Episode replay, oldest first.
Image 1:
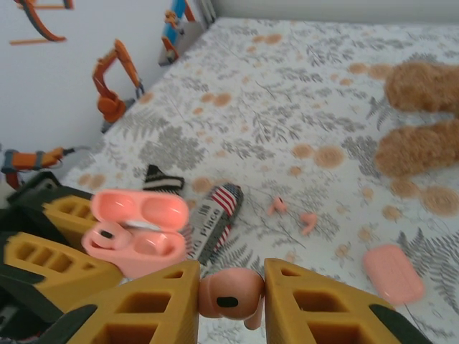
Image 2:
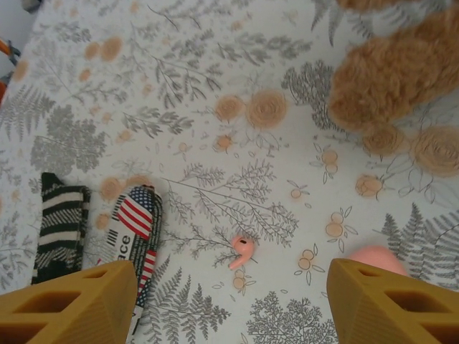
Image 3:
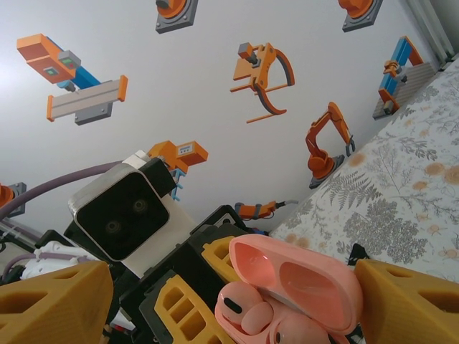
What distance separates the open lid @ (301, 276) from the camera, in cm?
9.5 centimetres

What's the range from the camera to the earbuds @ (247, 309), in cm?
10.3 centimetres

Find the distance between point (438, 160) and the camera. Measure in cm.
50.1 centimetres

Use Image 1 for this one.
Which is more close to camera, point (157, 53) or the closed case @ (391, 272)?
the closed case @ (391, 272)

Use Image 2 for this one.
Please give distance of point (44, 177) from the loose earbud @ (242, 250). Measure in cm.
30.0 centimetres

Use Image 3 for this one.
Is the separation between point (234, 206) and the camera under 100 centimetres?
yes

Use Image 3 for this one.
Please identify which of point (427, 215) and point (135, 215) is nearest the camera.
point (135, 215)

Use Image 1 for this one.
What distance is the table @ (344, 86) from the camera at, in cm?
49.1 centimetres

